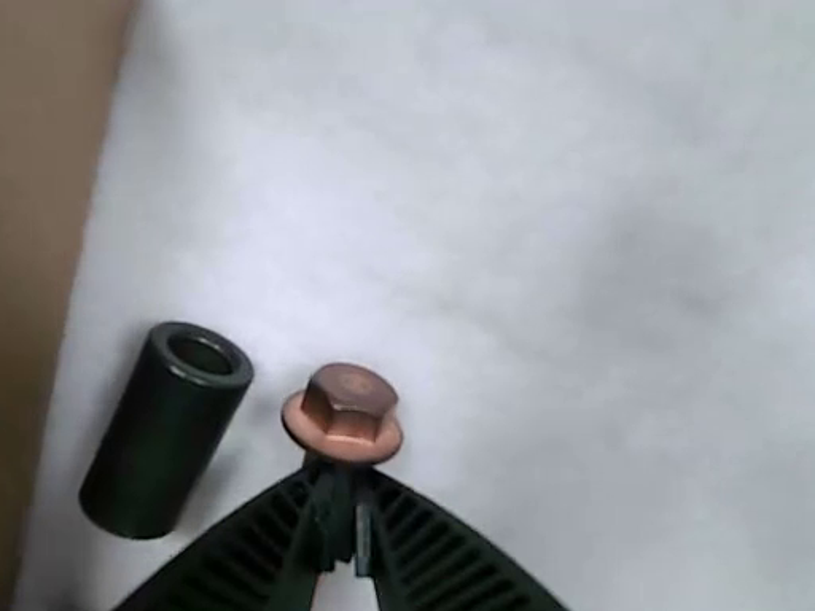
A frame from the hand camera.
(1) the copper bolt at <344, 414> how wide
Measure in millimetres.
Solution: 19 millimetres
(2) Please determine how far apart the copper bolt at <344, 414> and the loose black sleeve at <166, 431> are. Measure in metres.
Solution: 0.03 metres
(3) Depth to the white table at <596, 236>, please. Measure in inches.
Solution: 4 inches
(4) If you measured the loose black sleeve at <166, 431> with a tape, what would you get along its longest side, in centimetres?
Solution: 4 centimetres
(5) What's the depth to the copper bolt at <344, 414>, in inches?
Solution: 5 inches
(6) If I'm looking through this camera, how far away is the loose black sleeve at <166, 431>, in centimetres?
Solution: 11 centimetres
